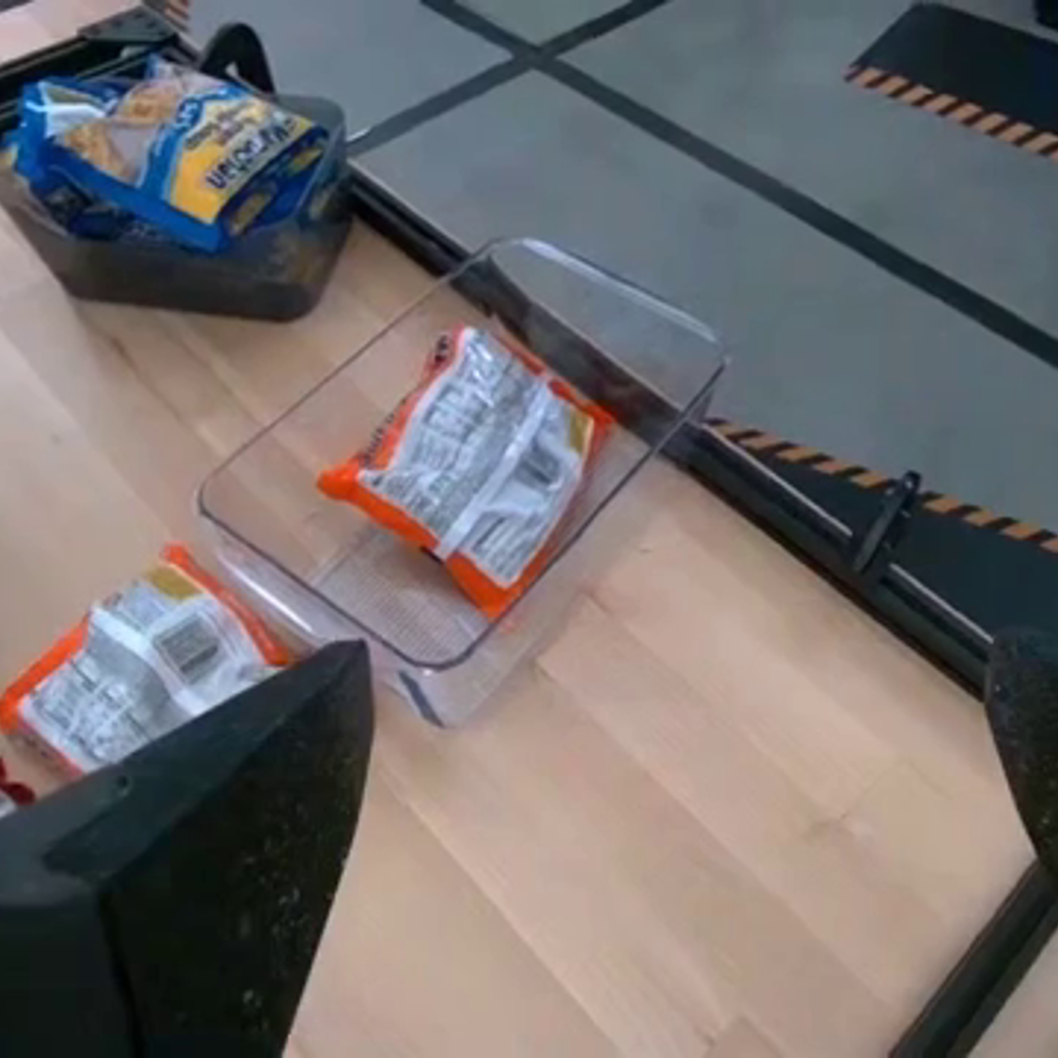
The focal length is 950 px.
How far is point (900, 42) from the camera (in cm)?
246.6
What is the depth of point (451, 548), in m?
0.489
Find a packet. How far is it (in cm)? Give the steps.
Location: (465, 471)
Edge pixels: (400, 403), (560, 522)
Size in pixels = √((560 - 400)² + (522 - 403)²) = 199 px
True size ≈ 10.5 cm
Depth = focal length × true size / size in pixels = 950 × 10.5 / 199 = 50.1 cm
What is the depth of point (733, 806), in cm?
45.1
